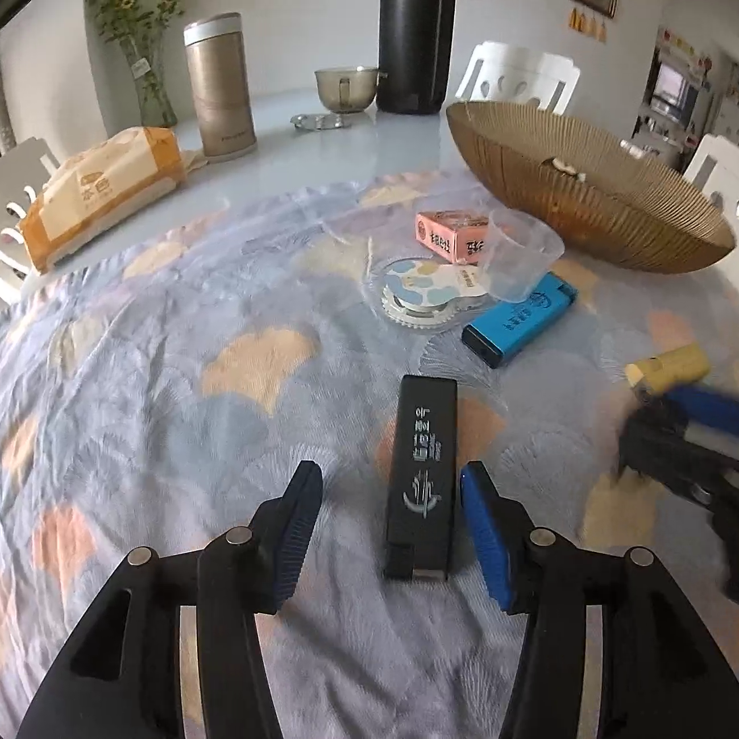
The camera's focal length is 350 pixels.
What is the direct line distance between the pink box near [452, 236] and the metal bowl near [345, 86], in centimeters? Straight line: 43.9 centimeters.
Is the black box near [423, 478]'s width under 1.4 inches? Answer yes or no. Yes.
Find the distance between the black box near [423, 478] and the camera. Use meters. That's 0.121 meters.
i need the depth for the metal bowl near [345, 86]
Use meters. It's about 0.391 meters away.
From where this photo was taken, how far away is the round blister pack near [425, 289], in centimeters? That's 17.0 centimeters.
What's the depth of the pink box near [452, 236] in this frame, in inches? Somewhere near 7.0 inches.
